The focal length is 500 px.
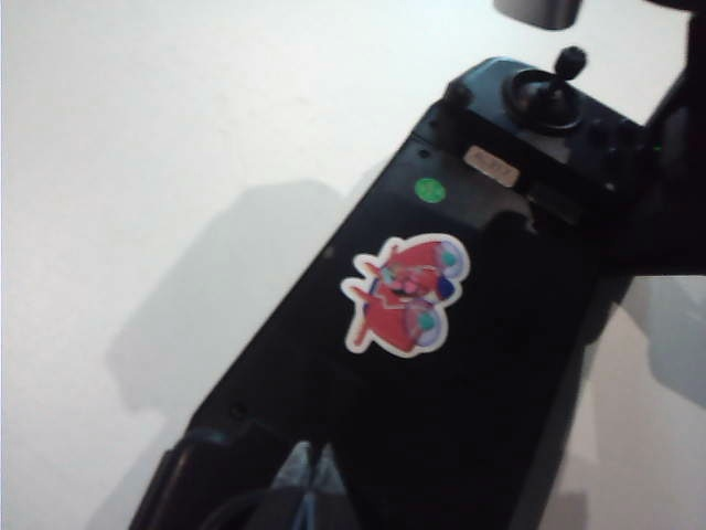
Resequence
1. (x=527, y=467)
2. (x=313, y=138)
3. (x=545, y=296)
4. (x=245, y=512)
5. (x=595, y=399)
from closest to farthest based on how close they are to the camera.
1. (x=245, y=512)
2. (x=527, y=467)
3. (x=545, y=296)
4. (x=595, y=399)
5. (x=313, y=138)

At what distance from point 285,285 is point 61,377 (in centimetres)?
7.0

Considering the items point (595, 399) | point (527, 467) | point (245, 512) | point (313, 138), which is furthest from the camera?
point (313, 138)

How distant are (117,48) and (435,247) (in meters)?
0.149

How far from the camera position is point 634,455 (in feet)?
0.568

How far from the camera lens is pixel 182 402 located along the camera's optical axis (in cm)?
14.6

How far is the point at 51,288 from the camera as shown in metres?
0.152

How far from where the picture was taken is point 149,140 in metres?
0.183

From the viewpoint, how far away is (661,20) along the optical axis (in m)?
0.303

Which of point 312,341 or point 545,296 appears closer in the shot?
point 312,341

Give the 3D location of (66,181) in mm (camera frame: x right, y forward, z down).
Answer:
(-99, 168, -28)

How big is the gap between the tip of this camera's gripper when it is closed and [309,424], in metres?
0.030

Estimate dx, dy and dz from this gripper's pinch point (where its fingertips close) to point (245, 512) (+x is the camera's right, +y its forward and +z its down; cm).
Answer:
(-1.5, 1.1, 1.4)

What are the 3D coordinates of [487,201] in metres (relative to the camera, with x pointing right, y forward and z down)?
(0.042, 0.171, -0.022)

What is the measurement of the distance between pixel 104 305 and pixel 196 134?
73 mm

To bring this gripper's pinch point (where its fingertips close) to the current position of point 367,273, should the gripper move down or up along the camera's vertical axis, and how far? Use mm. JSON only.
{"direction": "up", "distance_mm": 36}

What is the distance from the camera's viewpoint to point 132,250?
0.163 metres

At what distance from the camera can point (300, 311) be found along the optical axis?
141mm

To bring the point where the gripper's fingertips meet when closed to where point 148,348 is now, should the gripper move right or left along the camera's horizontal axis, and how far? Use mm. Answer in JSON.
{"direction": "left", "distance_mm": 55}

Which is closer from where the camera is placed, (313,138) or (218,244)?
(218,244)

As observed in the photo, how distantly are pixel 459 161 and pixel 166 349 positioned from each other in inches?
4.54

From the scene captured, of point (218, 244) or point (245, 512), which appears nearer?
point (245, 512)

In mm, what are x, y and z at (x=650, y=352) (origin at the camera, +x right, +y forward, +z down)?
(111, 194, 33)

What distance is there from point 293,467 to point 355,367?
0.048 meters

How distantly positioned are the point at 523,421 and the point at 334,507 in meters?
0.076

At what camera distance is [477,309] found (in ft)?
0.494

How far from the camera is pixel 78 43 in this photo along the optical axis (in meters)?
0.194
